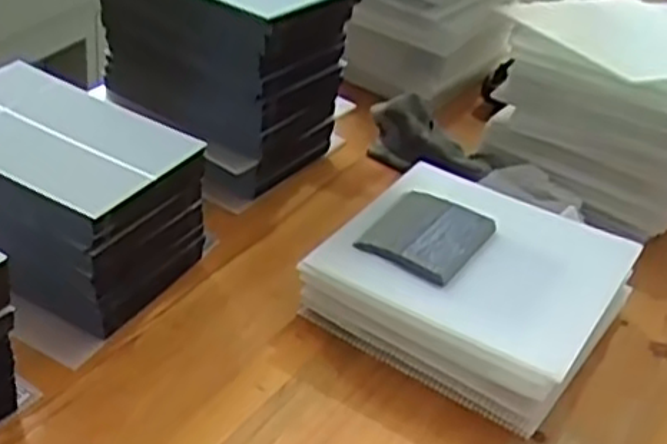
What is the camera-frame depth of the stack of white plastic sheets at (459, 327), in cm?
51.2
